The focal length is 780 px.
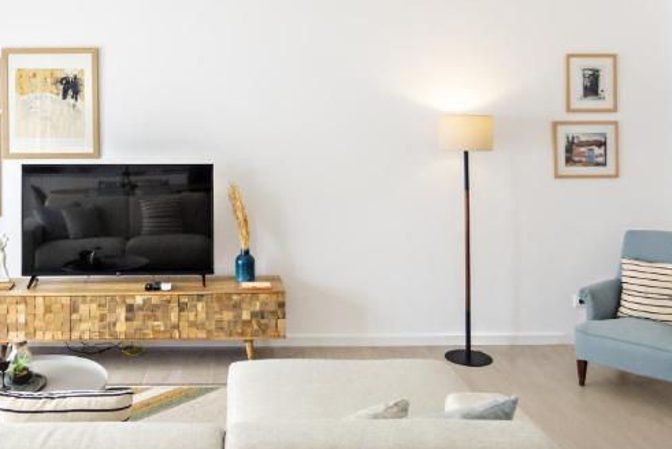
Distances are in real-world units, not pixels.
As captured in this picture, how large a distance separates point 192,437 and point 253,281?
129 inches

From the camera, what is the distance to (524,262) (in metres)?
5.49

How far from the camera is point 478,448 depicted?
179 cm

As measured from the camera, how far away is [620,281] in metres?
4.88

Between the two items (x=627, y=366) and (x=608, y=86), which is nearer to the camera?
(x=627, y=366)

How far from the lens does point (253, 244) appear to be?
17.5ft

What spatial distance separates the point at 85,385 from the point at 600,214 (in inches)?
142

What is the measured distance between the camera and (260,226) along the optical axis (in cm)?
533

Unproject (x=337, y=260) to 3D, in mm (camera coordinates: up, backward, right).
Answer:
(-243, -5386, 5)

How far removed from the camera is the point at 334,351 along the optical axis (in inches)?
209

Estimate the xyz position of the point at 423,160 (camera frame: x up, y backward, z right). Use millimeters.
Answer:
(444, -5383, 599)

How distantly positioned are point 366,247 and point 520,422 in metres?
3.45

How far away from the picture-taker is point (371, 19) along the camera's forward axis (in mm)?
5275

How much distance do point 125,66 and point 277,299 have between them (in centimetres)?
187

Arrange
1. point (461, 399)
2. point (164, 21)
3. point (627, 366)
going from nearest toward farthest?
1. point (461, 399)
2. point (627, 366)
3. point (164, 21)

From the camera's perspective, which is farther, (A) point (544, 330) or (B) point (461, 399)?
(A) point (544, 330)

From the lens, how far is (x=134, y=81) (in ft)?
17.0

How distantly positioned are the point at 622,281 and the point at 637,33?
177 cm

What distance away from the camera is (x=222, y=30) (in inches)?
205

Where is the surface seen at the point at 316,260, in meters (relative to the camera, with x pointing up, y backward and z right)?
(-0.24, -5.38, -0.14)

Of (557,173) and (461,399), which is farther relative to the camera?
(557,173)

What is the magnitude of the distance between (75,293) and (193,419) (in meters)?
1.53

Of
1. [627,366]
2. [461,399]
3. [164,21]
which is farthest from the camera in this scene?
[164,21]
